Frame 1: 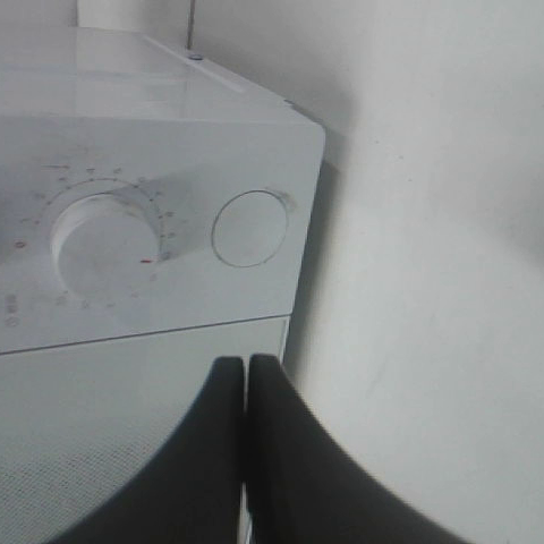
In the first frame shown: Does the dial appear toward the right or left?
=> left
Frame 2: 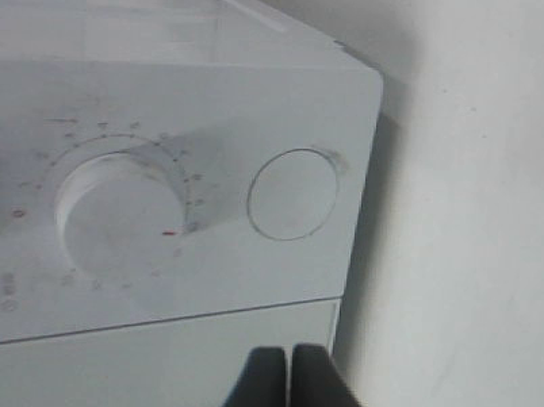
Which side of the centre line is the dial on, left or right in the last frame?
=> left
